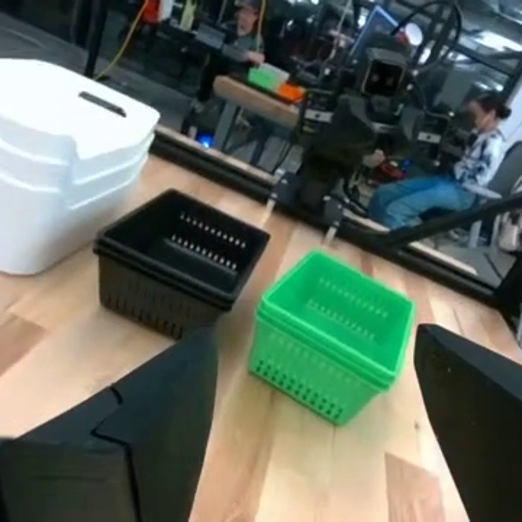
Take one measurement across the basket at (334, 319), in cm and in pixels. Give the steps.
True span ≈ 11.1 cm
Opposite edges: (263, 300), (397, 375)
Span in the image = sqrt((397 - 263)^2 + (375 - 300)^2) = 154 px
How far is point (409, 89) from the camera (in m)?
0.58
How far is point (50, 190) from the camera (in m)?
0.34
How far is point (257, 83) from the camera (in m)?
2.31
